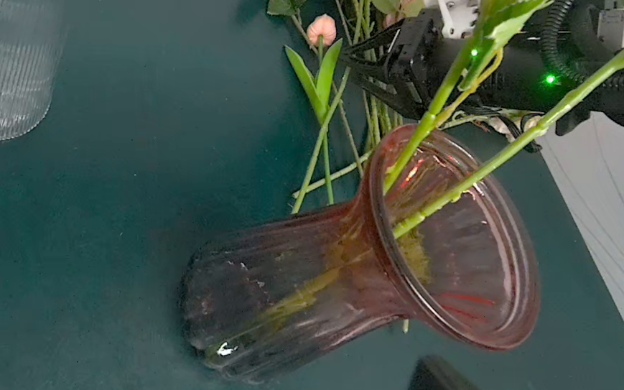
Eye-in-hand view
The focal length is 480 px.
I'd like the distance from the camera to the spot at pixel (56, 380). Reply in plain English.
Relative to the camera, the spot at pixel (56, 380) sits at a depth of 30.2 cm.
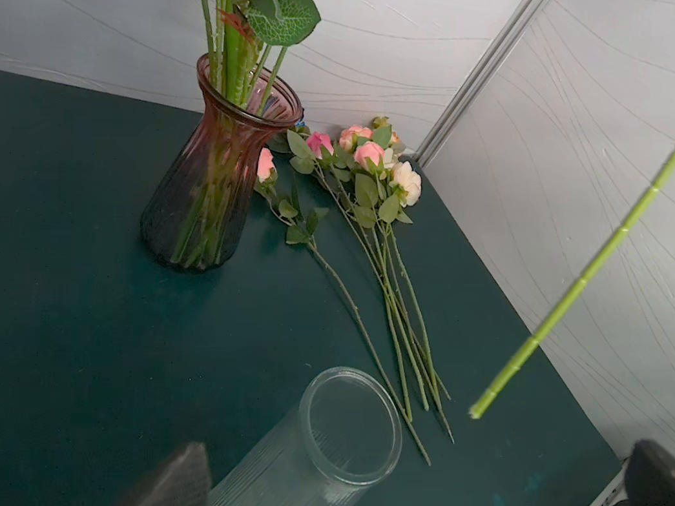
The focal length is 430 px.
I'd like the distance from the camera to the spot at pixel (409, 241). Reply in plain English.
Relative to the camera, the spot at pixel (409, 241) sits at a depth of 78.2 cm.
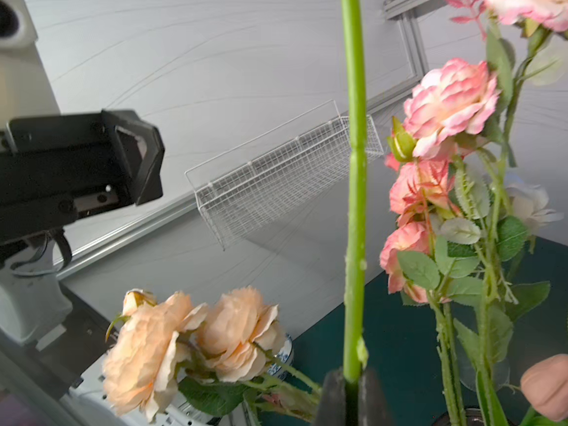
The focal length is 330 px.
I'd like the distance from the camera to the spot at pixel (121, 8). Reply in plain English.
Relative to the camera, the spot at pixel (121, 8) sits at a depth of 64.0 cm.
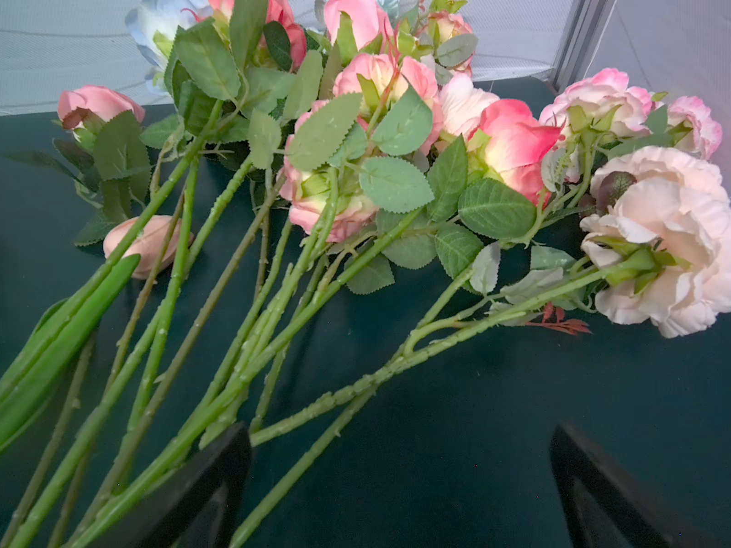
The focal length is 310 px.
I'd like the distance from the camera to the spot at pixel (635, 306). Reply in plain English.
Relative to the camera, the spot at pixel (635, 306) sits at a depth of 14.6 cm.
